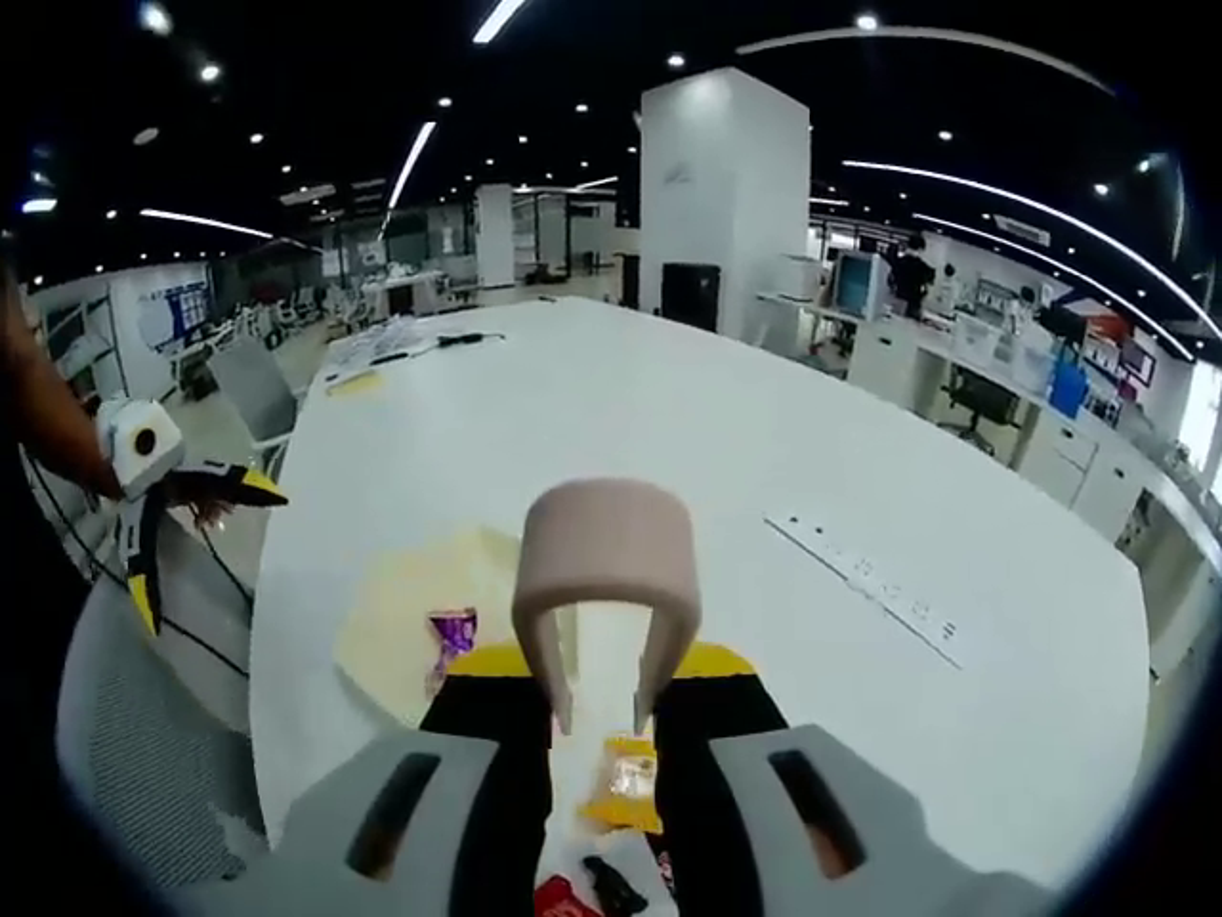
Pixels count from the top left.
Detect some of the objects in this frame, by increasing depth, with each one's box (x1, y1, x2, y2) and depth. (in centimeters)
yellow sticky note: [334, 527, 577, 728]; 28.3 cm
white power strip: [766, 514, 964, 669]; 29.0 cm
purple wrapped candy: [426, 608, 477, 697]; 29.1 cm
yellow sticky note: [327, 371, 382, 397]; 86.3 cm
white cabinet: [848, 323, 918, 411]; 177.6 cm

